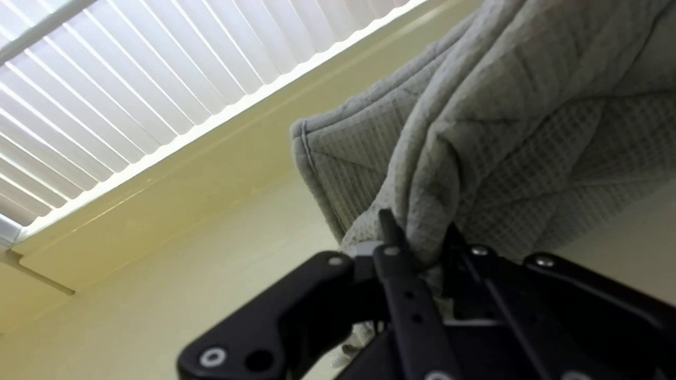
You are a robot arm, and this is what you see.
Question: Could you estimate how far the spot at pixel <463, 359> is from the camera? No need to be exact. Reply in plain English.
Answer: The camera is 8 cm from the spot at pixel <463, 359>.

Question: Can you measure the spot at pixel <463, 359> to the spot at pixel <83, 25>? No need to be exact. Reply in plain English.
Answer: Somewhere around 38 cm.

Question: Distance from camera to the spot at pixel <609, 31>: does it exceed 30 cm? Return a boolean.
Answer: False

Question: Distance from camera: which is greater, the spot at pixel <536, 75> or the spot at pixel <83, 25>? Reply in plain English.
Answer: The farther one is the spot at pixel <83, 25>.

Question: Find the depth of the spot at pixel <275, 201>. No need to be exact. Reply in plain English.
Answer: About 42 cm from the camera.

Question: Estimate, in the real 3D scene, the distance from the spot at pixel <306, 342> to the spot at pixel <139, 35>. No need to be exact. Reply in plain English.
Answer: My estimate is 33 cm.

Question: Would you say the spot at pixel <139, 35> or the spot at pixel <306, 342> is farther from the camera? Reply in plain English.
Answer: The more distant is the spot at pixel <139, 35>.

